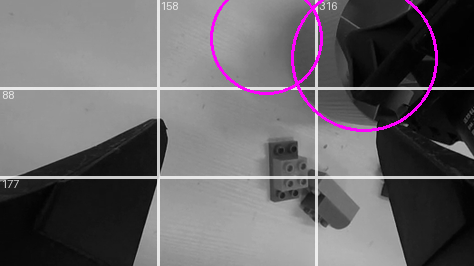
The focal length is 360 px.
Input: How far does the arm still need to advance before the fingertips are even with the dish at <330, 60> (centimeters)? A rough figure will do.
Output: 14 cm
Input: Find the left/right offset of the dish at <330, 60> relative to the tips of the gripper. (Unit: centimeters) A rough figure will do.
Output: Right 5 cm
